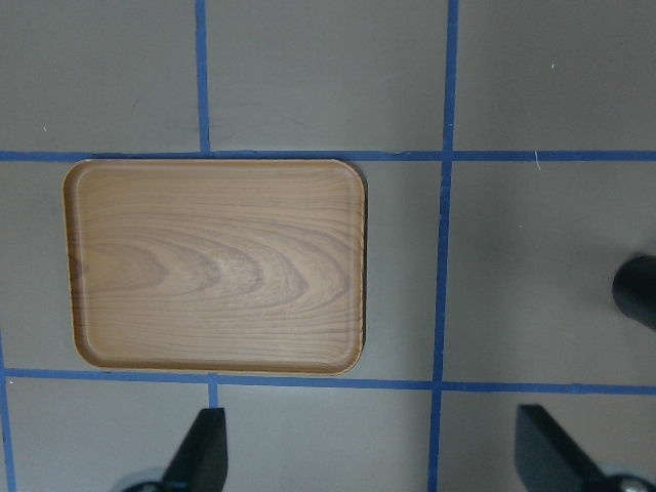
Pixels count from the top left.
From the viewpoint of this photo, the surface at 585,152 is 460 millimeters away.
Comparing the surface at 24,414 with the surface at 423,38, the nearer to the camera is the surface at 423,38.
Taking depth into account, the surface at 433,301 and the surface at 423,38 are 260 millimeters apart.
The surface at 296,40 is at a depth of 460 millimeters.
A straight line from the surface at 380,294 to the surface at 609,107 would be 286 millimeters long.
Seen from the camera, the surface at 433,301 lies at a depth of 491 millimeters.
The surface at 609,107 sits 453 millimeters from the camera.
